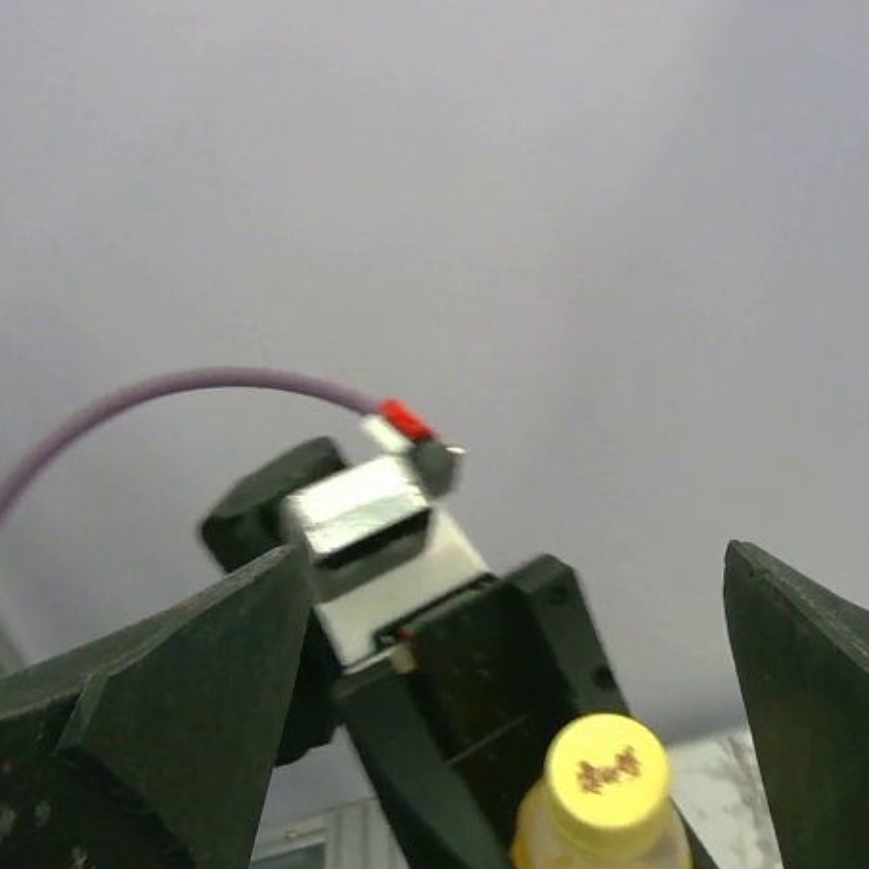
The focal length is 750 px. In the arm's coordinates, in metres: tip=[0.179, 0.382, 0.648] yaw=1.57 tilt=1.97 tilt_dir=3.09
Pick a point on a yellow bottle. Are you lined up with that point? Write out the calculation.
Yellow bottle: pixel (600, 848)
Going straight down, the gripper lands at: (553, 792)
Offset right in the picture ≈ 0.010 m
Offset up in the picture ≈ -0.007 m
Picture right, in the arm's axes = (cos(yaw), sin(yaw)) = (cos(1.57), sin(1.57)) = (0.001, 1.000)
Picture up, in the arm's axes = (-sin(yaw), cos(yaw)) = (-1.000, 0.001)
Move = offset right × picture right + offset up × picture up = 0.010 × (0.001, 1.000) + (-0.007) × (-1.000, 0.001) = (0.007, 0.010) m
Target = tip + move = (0.179, 0.382) + (0.007, 0.010) = (0.186, 0.392) m
Length of the move = √(0.007² + 0.010²) = 0.012 m
Lined up (within 0.02 m)? 0.012 < 0.02, so yes
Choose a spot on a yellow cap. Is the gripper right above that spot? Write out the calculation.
Yellow cap: pixel (607, 764)
Going straight down, the gripper lands at: (553, 792)
Offset right in the picture ≈ 0.014 m
Offset up in the picture ≈ 0.004 m
Picture right, in the arm's axes = (cos(yaw), sin(yaw)) = (cos(1.57), sin(1.57)) = (0.001, 1.000)
Picture up, in the arm's axes = (-sin(yaw), cos(yaw)) = (-1.000, 0.001)
Move = offset right × picture right + offset up × picture up = 0.014 × (0.001, 1.000) + 0.004 × (-1.000, 0.001) = (-0.004, 0.014) m
Target = tip + move = (0.179, 0.382) + (-0.004, 0.014) = (0.175, 0.396) m
Length of the move = √((-0.004)² + 0.014²) = 0.015 m
Lined up (within 0.02 m)? 0.015 < 0.02, so yes
